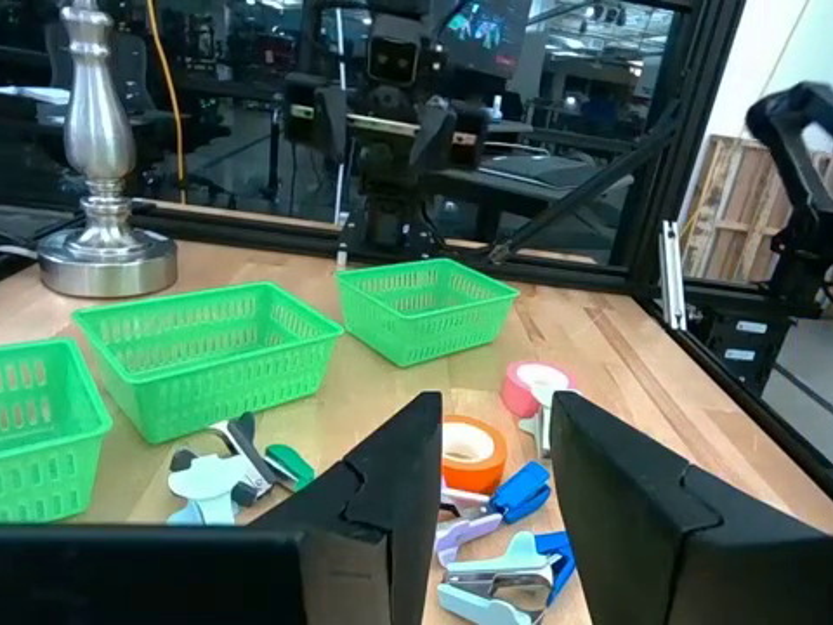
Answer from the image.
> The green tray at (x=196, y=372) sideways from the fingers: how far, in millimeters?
Left: 165 millimeters.
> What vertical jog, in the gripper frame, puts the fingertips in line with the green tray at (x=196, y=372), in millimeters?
Down: 97 millimeters.
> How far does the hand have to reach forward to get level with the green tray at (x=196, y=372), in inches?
9 inches.
